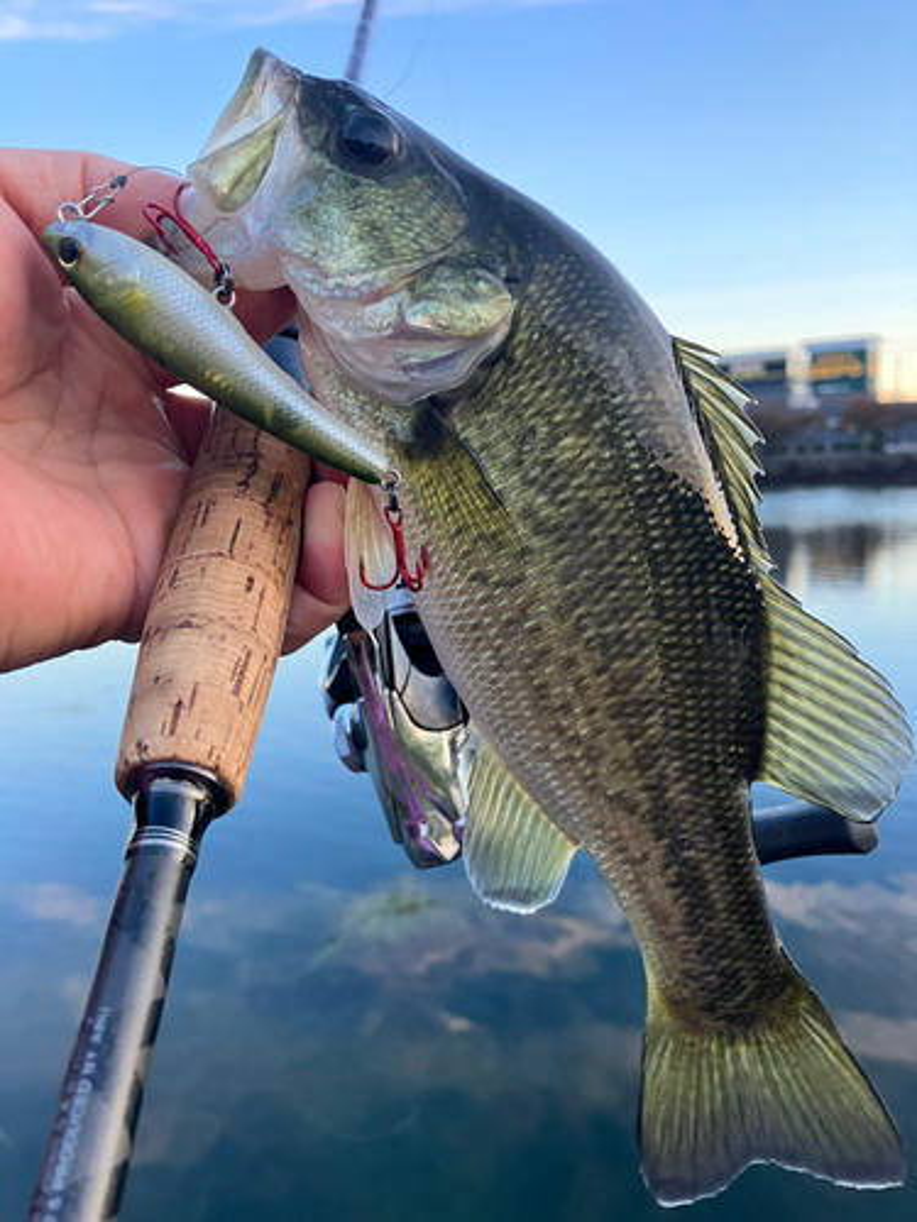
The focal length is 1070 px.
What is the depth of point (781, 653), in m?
0.269
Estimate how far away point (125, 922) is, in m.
0.200
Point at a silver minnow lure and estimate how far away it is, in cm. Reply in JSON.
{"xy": [201, 343], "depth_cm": 22.7}
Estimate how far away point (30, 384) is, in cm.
30.9
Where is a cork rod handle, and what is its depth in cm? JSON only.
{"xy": [218, 609], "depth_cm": 26.6}
